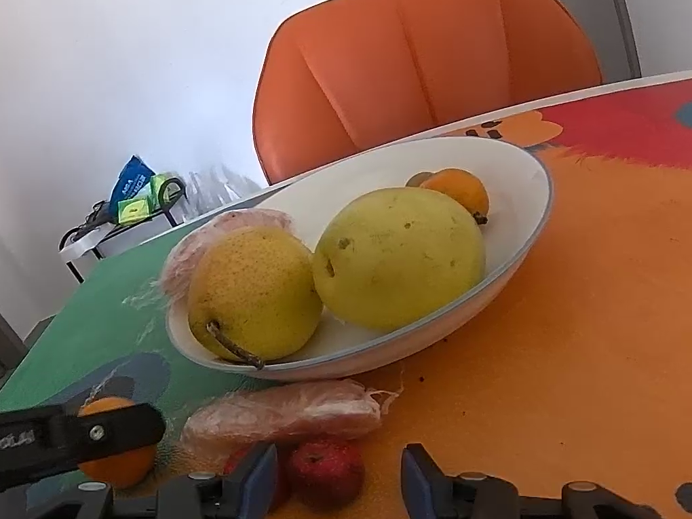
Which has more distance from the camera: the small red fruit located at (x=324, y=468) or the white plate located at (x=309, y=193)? The white plate.
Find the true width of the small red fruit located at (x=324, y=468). About 0.026 meters.
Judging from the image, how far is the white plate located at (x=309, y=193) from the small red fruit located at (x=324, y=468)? About 0.213 meters.
